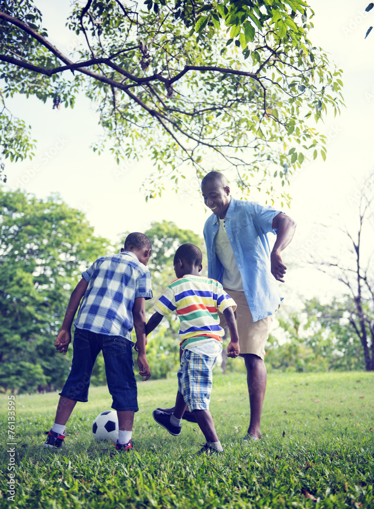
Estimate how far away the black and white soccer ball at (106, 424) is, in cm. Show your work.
Edges: (107, 410), (107, 440)
Physical size ~ 29.8 cm
Apparent size = 440 - 410 = 30 px
Focal length ~ 380 px
Depth = focal length * physical size / apparent size = 380 * 29.8 / 30 = 377.5 cm
